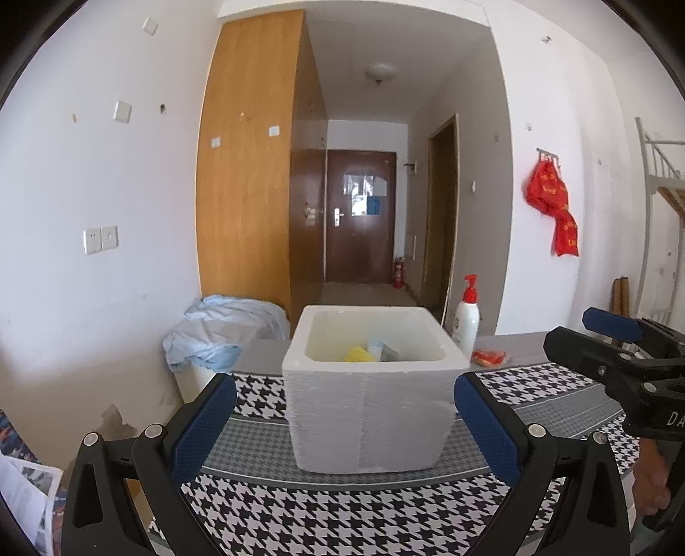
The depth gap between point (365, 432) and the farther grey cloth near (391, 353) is 128 millimetres.
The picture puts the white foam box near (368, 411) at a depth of 235 millimetres.
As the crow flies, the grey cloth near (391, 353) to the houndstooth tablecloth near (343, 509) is 226 millimetres.
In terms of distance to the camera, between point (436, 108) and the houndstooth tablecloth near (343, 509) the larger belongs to point (436, 108).
